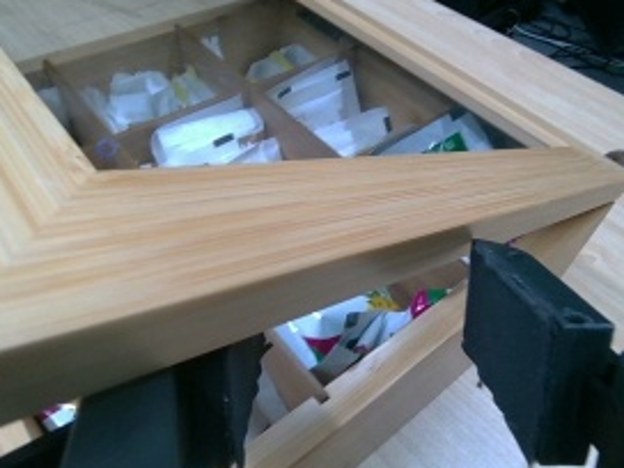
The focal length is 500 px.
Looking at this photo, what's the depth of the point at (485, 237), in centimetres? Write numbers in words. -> twelve centimetres
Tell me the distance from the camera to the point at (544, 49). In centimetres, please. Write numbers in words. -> one hundred seventy-six centimetres
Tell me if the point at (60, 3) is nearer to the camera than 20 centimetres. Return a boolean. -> false
